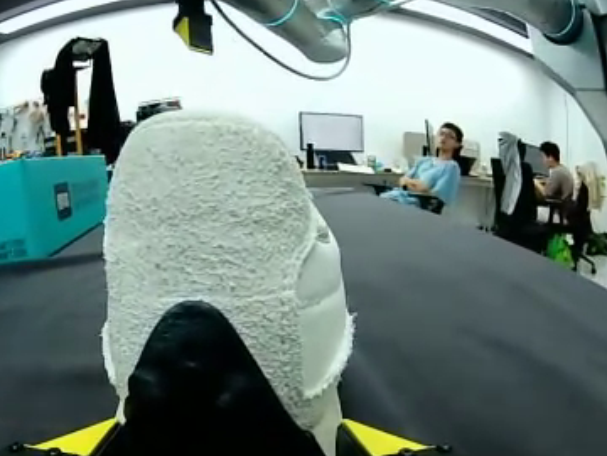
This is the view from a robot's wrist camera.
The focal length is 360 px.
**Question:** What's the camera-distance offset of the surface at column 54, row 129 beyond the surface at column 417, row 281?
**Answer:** 1.68 m.

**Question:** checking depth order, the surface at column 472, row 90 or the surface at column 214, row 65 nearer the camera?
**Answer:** The surface at column 214, row 65.

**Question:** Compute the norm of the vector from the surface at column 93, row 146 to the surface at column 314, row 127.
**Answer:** 1.87 m.

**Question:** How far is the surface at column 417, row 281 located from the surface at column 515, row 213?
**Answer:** 2.70 m.

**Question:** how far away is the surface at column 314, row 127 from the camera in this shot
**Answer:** 3.16 m.

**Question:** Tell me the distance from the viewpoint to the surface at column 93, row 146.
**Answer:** 2.13 m.

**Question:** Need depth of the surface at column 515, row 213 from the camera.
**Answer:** 2.48 m.

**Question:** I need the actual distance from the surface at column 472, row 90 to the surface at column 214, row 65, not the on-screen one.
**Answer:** 2.78 m.

